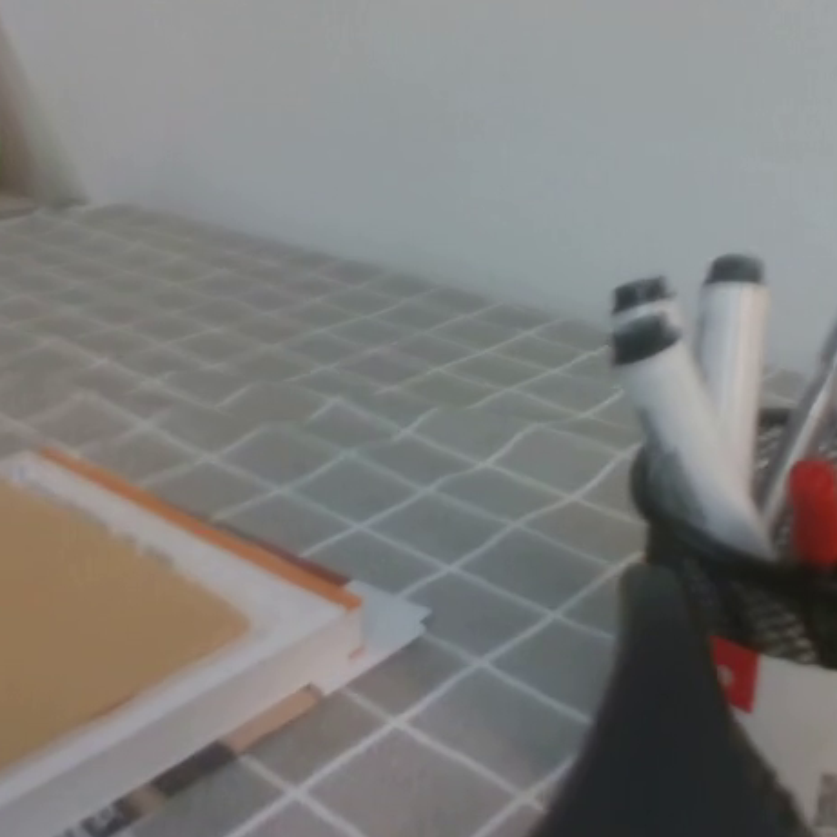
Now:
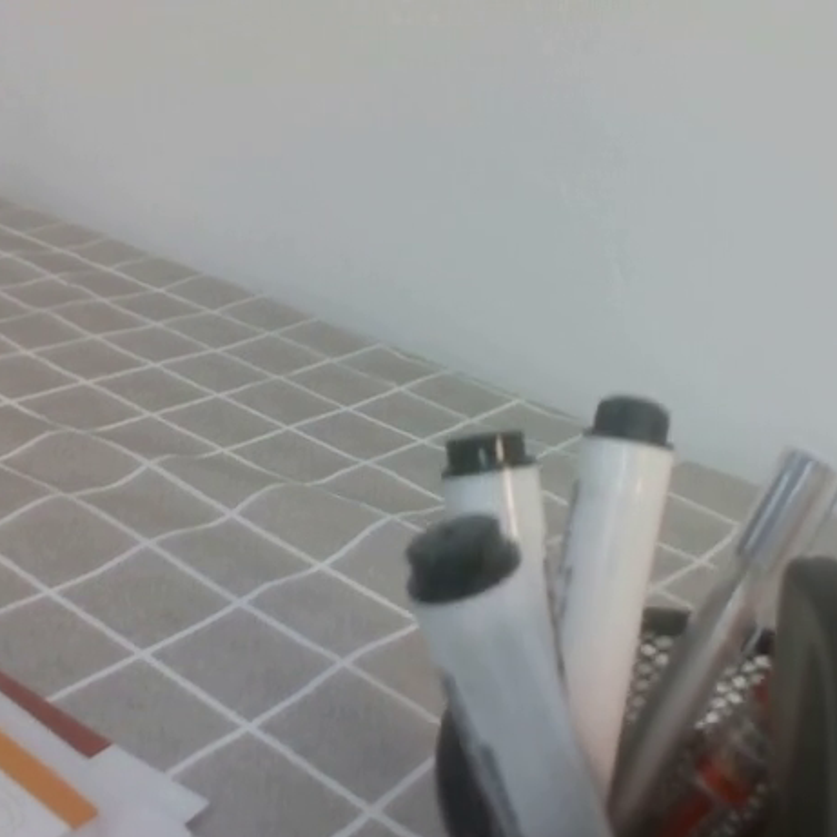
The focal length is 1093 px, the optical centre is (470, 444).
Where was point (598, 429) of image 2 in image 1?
[713, 279]
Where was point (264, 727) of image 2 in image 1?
[462, 567]
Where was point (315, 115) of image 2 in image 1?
[435, 108]
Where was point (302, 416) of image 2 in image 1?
[448, 360]
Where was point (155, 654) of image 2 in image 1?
[369, 526]
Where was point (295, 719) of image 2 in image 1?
[484, 562]
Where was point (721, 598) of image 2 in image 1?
[814, 390]
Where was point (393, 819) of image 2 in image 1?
[571, 620]
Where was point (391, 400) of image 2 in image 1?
[520, 342]
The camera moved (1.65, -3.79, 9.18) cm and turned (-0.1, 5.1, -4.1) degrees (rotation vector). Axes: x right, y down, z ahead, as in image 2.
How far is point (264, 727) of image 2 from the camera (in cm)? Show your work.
In image 1: (462, 567)
Lens distortion: small
With the camera's turn undone = (462, 567) rotated by (0.1, -5.1, 4.1) degrees = (356, 561)
Disparity in y = 561 − 727 = -166 px
Pixels from centre = 561 − 444 = 117 px
Depth = (focal length × move down − pixels from centre × move ahead) ÷ disparity = (1093 × (-3.79) − 117 × 9.18) ÷ (-166) = (-4142.47 − 1074.06) ÷ (-166) = -5216.53 ÷ (-166) = 31.4 cm
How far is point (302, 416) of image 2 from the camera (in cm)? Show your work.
In image 1: (448, 360)
Lens distortion: small
With the camera's turn undone = (448, 360) rotated by (0.1, -5.1, 4.1) degrees = (356, 353)
Disparity in y = 353 − 416 = -63 px
Pixels from centre = 353 − 444 = -91 px
Depth = (focal length × move down − pixels from centre × move ahead) ÷ disparity = (1093 × (-3.79) − (-91) × 9.18) ÷ (-63) = (-4142.47 − (-835.38)) ÷ (-63) = -3307.09 ÷ (-63) = 52.5 cm
